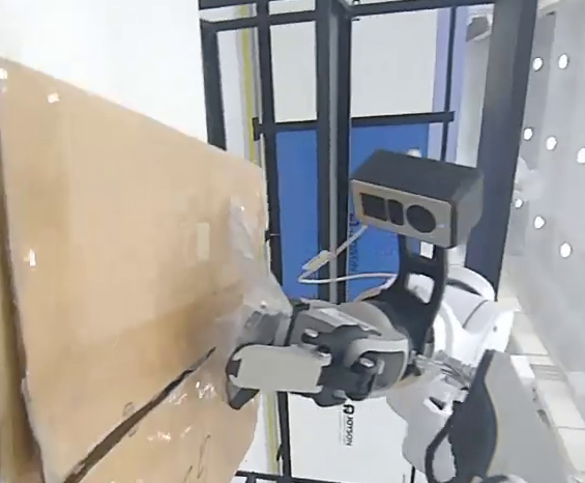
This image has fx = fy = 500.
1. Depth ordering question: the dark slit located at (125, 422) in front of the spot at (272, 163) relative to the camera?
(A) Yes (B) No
(A)
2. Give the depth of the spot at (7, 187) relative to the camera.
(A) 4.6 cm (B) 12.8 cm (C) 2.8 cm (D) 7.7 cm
(B)
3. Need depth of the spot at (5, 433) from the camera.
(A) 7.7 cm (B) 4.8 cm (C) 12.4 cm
(C)
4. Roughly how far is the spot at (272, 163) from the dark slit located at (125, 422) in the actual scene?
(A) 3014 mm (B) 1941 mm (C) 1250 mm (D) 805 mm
(A)
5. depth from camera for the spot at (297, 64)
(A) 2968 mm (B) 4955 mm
(A)
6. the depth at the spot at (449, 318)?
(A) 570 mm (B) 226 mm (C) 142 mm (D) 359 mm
(D)
